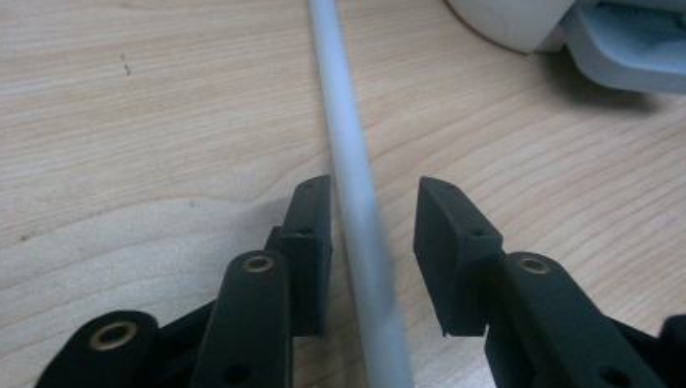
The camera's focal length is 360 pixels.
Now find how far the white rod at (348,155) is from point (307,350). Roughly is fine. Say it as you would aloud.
Six centimetres.

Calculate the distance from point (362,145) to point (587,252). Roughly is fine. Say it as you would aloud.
Nine centimetres.

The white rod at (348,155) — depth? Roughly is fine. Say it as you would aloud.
Thirteen centimetres.

